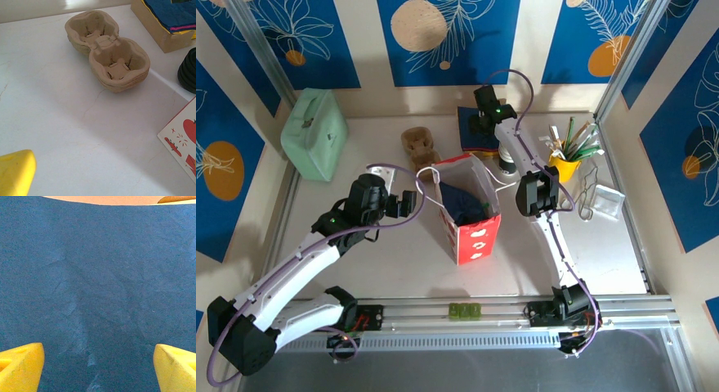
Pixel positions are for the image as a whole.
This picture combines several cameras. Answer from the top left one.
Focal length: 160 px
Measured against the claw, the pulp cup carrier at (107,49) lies left.
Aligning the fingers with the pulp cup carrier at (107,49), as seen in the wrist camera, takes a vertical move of 18 mm up.
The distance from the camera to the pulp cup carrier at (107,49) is 324 mm.
